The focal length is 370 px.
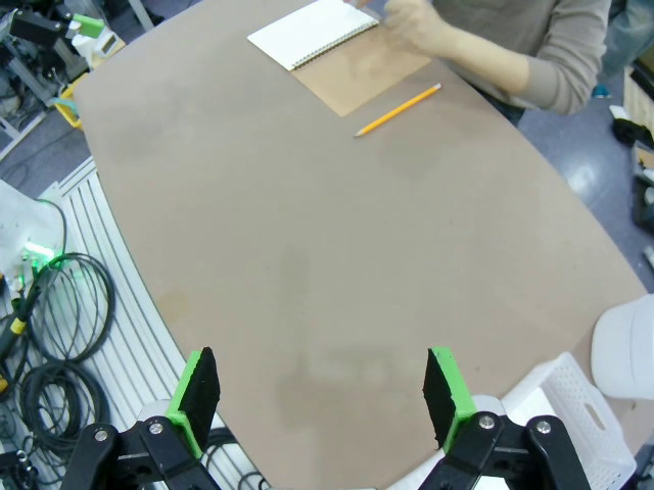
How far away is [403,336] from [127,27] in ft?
9.020

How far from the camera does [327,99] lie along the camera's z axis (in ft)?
1.814

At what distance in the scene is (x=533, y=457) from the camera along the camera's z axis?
0.252 ft

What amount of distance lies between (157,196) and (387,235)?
0.345 m

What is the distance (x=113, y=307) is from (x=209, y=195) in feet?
1.049

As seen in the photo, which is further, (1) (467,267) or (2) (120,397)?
(2) (120,397)

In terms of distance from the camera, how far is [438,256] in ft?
1.529

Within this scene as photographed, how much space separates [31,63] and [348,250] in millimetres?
2427

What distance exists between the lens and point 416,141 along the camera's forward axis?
52.0cm

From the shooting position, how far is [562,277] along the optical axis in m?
0.445

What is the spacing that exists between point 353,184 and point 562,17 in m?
0.476

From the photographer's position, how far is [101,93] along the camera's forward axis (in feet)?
2.002

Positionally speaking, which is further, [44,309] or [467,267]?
[44,309]

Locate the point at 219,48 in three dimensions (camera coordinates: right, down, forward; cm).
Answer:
(-20.5, -39.0, 61.3)

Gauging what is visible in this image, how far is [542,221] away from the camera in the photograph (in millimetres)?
471

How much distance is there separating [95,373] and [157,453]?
2.193ft

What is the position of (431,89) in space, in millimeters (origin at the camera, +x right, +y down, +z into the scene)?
(168, -263, 540)

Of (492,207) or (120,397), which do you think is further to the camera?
(120,397)

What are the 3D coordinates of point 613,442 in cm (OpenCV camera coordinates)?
(35.3, 23.3, 31.4)

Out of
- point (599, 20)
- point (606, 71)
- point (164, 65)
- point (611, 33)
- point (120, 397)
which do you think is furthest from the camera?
point (606, 71)

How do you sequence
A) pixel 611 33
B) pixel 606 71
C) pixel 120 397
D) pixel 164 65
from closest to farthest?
pixel 120 397, pixel 164 65, pixel 611 33, pixel 606 71

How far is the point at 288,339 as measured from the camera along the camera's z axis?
1.469 ft

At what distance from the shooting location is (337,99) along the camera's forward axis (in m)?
0.552
